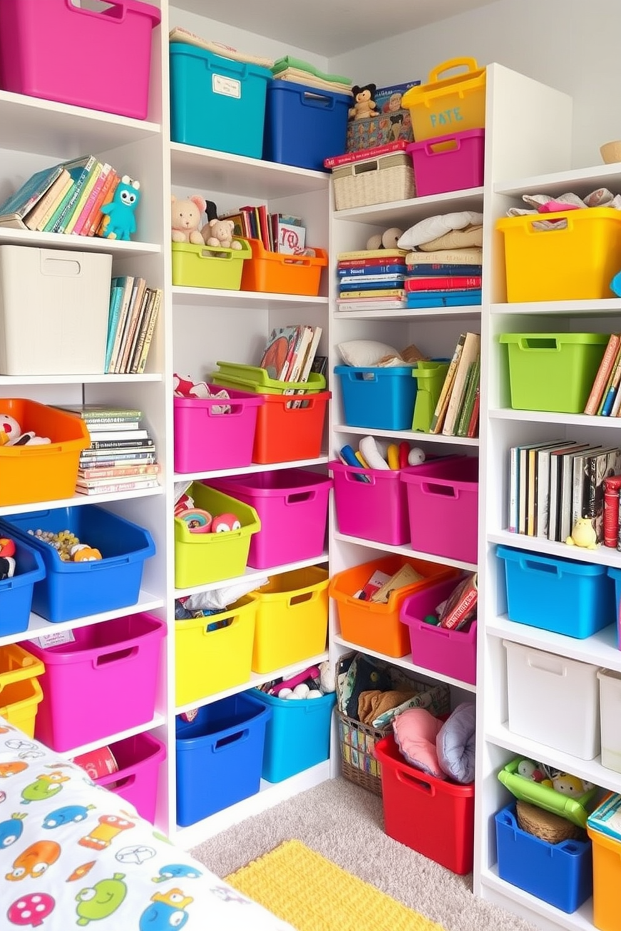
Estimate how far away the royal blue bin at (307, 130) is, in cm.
251.4
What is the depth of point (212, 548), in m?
2.42
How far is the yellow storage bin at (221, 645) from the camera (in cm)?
246.9
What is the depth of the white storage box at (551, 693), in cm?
214.5
